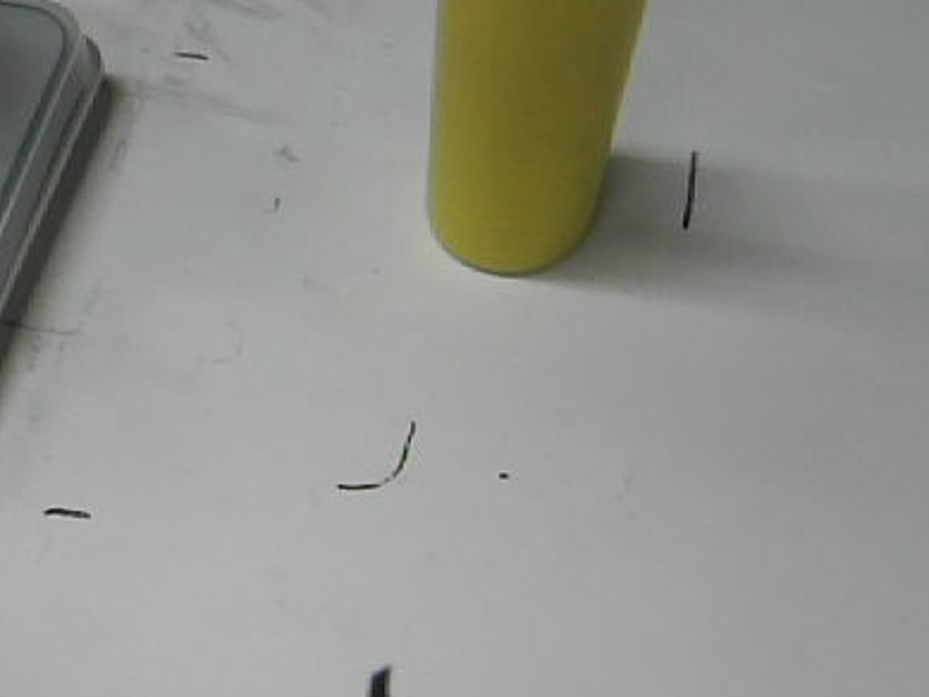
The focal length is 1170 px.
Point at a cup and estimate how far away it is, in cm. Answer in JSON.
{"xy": [533, 22], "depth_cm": 30.5}
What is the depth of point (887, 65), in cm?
48.0
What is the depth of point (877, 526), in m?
0.388
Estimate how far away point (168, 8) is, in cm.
50.6
